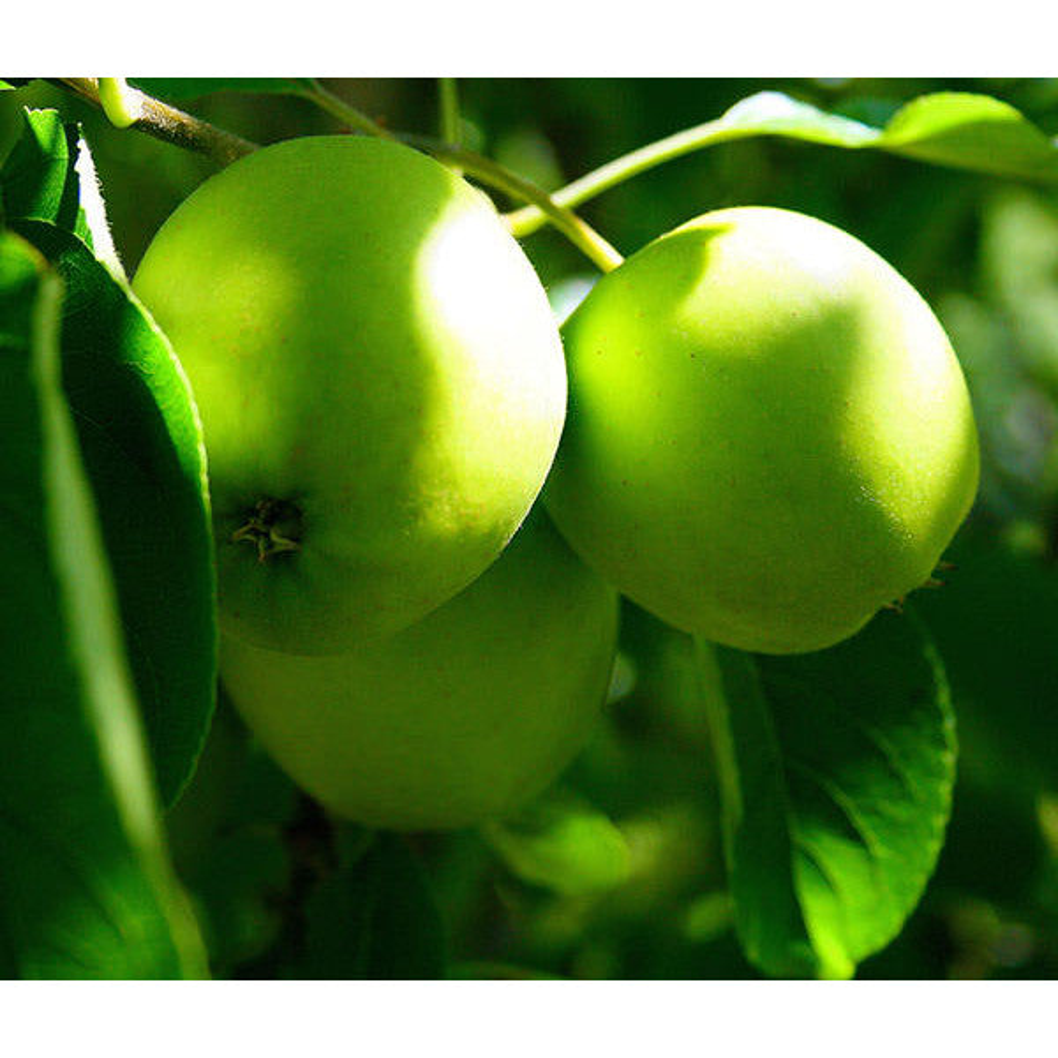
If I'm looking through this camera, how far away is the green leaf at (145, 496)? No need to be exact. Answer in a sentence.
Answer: Along the camera's viewing axis, the green leaf at (145, 496) is 0.28 meters out.
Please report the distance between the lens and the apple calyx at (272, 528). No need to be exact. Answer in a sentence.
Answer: From the look of it, the apple calyx at (272, 528) is 0.30 meters from the camera.
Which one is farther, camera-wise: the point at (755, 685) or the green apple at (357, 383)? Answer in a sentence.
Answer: Of the point at (755, 685) and the green apple at (357, 383), the one sitting further away is the point at (755, 685).
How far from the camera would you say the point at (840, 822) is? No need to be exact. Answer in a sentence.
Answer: From the lens, the point at (840, 822) is about 0.41 meters away.
